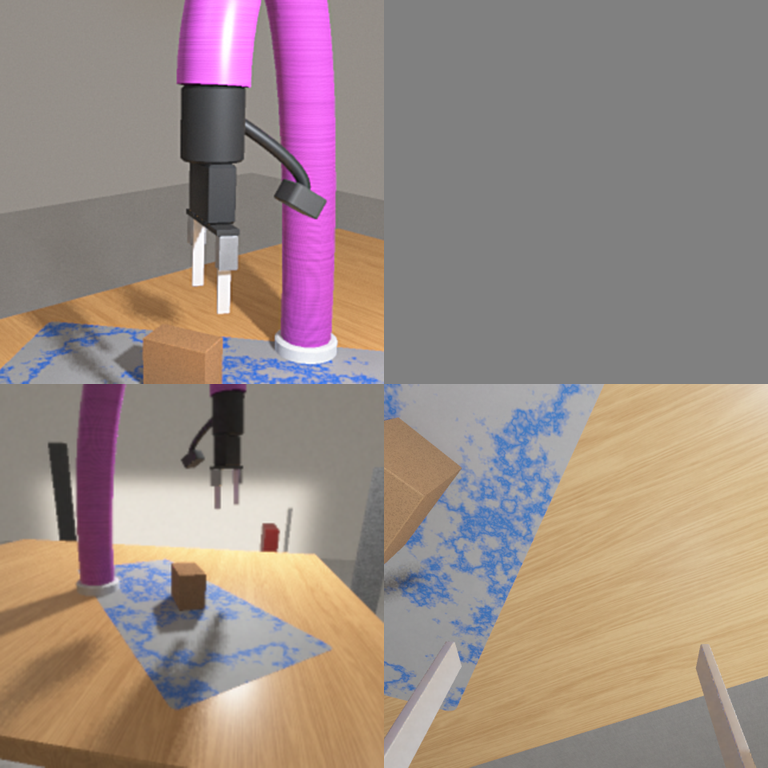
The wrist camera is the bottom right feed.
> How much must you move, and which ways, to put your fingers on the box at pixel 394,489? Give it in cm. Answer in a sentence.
Shift 11.4 cm left, 3.2 cm up and 10.3 cm forward.
